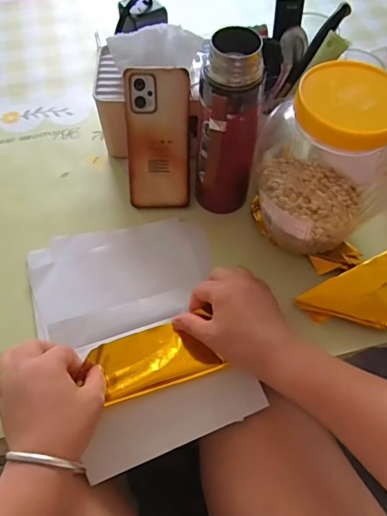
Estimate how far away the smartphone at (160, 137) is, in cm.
52.6
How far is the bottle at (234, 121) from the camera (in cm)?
46.8
